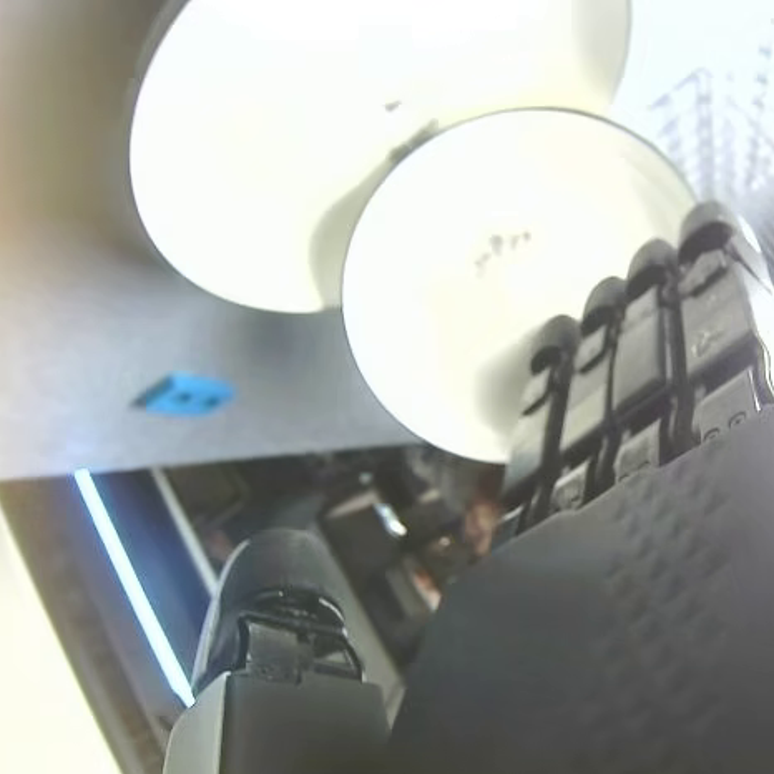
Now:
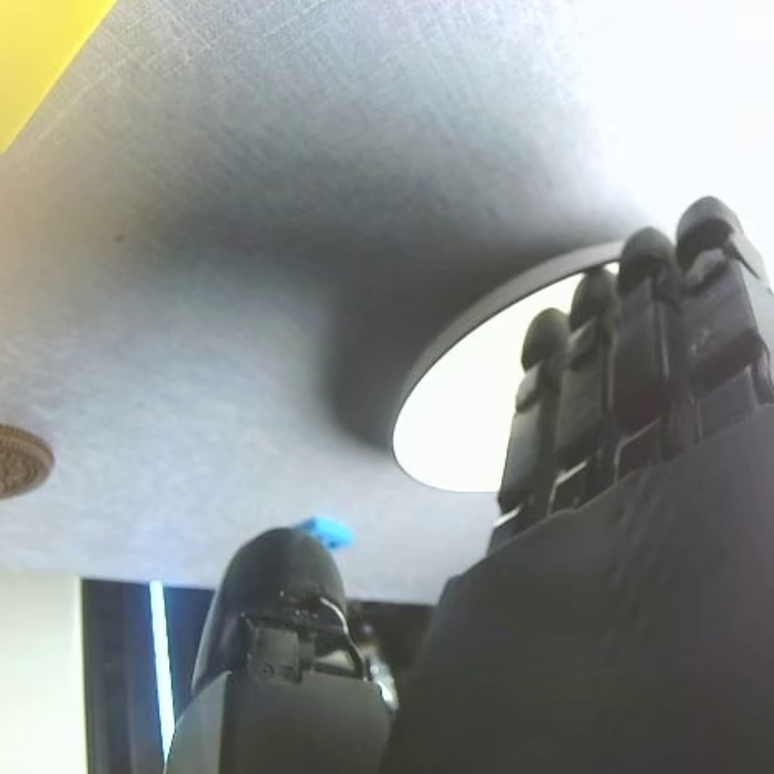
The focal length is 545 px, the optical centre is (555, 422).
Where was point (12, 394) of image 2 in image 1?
out of view
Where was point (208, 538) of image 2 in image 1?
[46, 416]
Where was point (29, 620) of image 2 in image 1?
out of view
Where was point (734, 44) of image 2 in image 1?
out of view
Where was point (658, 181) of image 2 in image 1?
out of view
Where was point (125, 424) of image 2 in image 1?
out of view
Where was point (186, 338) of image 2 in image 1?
out of view
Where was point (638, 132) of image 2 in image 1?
out of view
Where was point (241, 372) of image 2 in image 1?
out of view
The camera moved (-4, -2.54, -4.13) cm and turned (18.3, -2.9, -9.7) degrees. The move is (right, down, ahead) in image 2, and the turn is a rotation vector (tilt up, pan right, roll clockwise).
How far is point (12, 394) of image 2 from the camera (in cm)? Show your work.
Match in image 1: out of view, so can't triangulate
Depth by eye ≈ 16.8 cm
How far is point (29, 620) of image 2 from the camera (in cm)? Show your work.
Match in image 1: out of view, so can't triangulate
Depth by eye ≈ 44.8 cm
